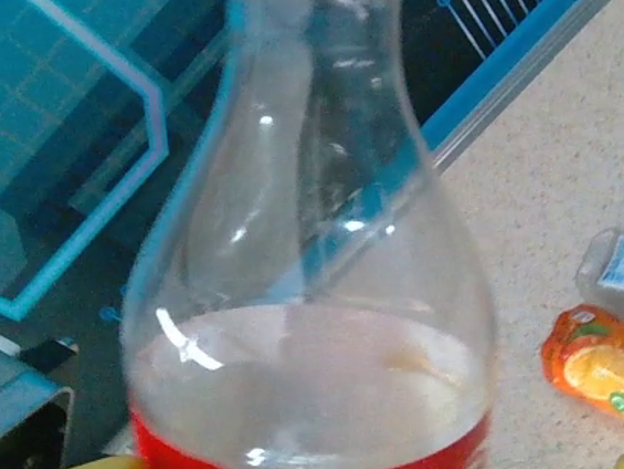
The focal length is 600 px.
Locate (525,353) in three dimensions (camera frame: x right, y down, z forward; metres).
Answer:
(0.172, 0.096, 0.462)

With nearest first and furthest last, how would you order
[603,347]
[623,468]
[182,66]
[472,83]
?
1. [623,468]
2. [603,347]
3. [182,66]
4. [472,83]

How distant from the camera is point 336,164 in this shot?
89 mm

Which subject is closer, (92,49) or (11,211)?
(92,49)

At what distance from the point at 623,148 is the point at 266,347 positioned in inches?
20.17

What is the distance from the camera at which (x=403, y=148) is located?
9.3 centimetres

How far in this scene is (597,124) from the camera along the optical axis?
53.8cm

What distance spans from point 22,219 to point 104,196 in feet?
0.27

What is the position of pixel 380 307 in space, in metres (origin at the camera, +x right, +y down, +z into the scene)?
(0.010, 0.011, 0.087)

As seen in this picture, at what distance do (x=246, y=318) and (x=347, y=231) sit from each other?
0.76 inches

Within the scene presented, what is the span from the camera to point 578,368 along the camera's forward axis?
1.212ft

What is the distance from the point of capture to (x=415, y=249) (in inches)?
3.54

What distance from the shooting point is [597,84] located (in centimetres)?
56.3

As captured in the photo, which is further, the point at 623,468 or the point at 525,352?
the point at 525,352

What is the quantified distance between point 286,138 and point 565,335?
35.0 cm

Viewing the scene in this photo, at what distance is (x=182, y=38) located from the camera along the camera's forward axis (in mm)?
597

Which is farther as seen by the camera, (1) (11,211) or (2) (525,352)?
(1) (11,211)

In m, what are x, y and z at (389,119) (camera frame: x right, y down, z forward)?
(0.012, -0.018, 0.092)

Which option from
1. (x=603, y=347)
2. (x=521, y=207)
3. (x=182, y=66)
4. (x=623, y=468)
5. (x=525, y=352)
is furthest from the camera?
(x=182, y=66)

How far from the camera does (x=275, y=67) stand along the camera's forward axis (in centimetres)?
9.0

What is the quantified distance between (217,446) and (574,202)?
492 mm

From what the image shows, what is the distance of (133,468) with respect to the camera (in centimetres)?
8.9

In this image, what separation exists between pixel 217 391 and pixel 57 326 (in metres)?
0.67
